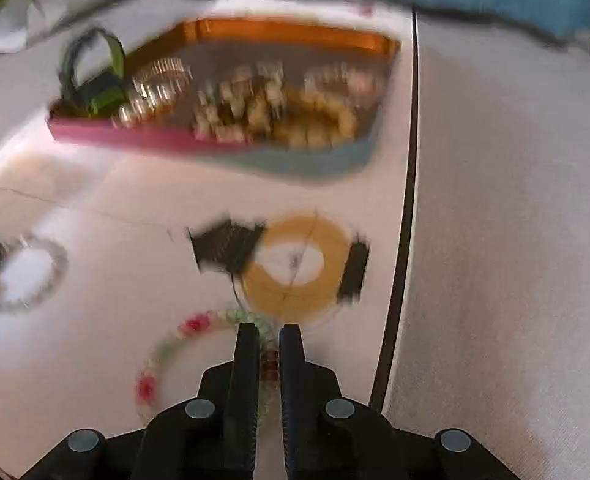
Can you tell me whether the spot at (245,166) or the spot at (551,430) is closer to the camera?
Options: the spot at (245,166) | the spot at (551,430)
Answer:
the spot at (551,430)
Can you tell me whether the spot at (436,28) or the spot at (275,343) is closer to the camera?
Options: the spot at (275,343) | the spot at (436,28)
Answer:
the spot at (275,343)
what depth is the spot at (11,409) at
Options: 6.5 centimetres | 17.9 centimetres | 10.7 centimetres | 3.9 centimetres
Answer:
10.7 centimetres
Please tell me the depth of the spot at (127,381) as seen from the camera.
Options: 56.0 centimetres | 5.7 centimetres | 12.2 centimetres | 26.1 centimetres
Answer:
12.2 centimetres
Let me know the depth of the spot at (21,445).
Options: 9.8 centimetres | 37.2 centimetres | 19.1 centimetres | 5.1 centimetres
Answer:
9.8 centimetres
